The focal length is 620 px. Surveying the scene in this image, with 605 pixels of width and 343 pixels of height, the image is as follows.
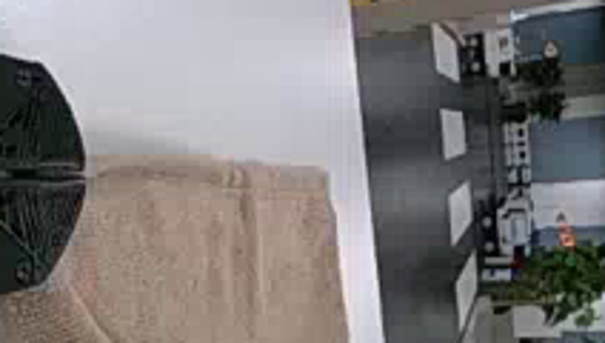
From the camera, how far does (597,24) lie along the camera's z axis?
9.826m

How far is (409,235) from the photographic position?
4.706 m

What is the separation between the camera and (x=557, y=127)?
32.319ft

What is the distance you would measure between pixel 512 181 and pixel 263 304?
33.966ft

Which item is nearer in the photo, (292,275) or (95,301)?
(95,301)

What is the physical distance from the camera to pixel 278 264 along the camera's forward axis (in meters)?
0.388

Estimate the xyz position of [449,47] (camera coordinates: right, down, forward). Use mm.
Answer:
(1806, -1529, 7655)

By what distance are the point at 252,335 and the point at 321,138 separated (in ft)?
0.630

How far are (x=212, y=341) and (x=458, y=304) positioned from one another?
21.653 feet

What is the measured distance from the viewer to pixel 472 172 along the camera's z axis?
8697mm

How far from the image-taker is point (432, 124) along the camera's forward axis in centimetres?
599.4

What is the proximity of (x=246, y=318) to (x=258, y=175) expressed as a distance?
8.2 centimetres

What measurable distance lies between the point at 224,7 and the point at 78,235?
0.582ft

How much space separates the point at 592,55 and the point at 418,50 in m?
5.519

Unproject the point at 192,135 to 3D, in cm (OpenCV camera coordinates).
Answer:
(-5.6, -1.8, 31.5)

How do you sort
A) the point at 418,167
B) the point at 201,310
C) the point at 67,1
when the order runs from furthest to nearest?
1. the point at 418,167
2. the point at 201,310
3. the point at 67,1

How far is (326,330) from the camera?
1.438 ft

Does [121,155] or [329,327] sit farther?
[329,327]

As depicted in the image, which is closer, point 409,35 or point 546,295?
point 409,35

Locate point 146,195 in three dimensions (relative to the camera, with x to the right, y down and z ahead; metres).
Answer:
(-0.068, 0.011, 0.268)

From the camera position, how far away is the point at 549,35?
10051mm

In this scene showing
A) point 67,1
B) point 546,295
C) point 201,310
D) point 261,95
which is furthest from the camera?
point 546,295

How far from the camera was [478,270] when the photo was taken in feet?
27.061
